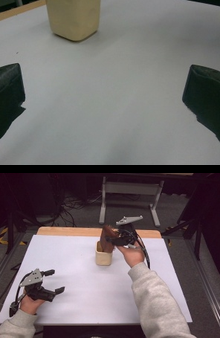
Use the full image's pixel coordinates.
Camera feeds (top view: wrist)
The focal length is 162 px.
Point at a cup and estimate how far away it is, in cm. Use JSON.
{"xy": [74, 10], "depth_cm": 26.3}
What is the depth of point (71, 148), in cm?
15.8
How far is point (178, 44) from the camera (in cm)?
31.5
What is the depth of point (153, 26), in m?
0.369
